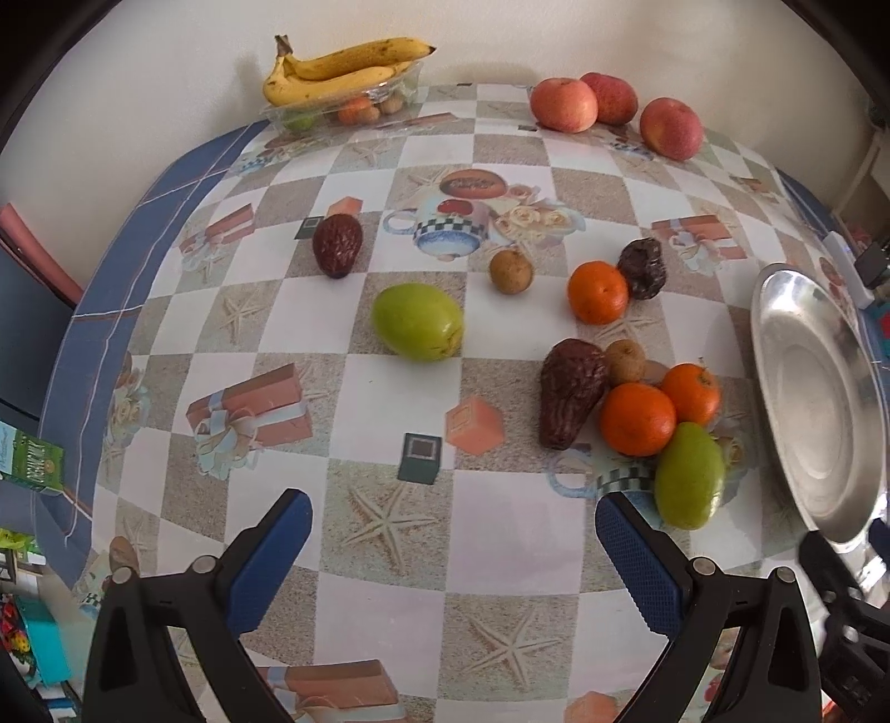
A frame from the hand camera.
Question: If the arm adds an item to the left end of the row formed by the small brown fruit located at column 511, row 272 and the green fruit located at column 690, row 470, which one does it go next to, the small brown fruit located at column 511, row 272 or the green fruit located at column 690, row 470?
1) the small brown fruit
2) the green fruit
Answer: 1

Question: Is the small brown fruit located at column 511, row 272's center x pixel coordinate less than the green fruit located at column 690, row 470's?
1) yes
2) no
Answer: 1

